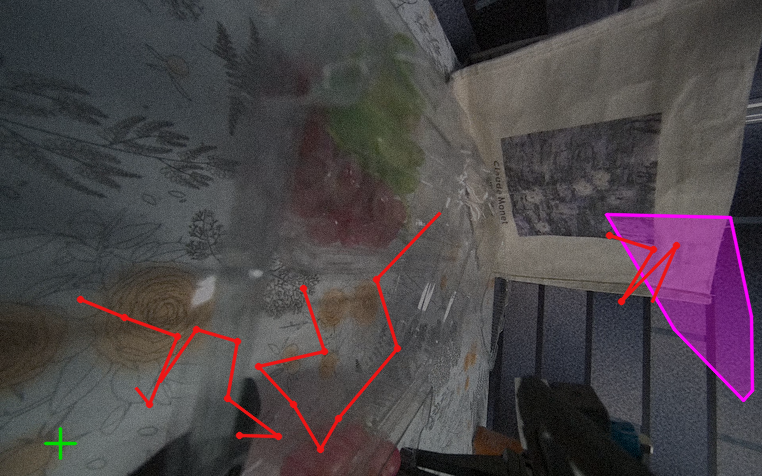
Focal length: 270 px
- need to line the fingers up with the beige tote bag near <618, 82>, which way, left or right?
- Going by the photo, right.
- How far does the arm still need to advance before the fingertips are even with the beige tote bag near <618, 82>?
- Looks like 25.6 centimetres.
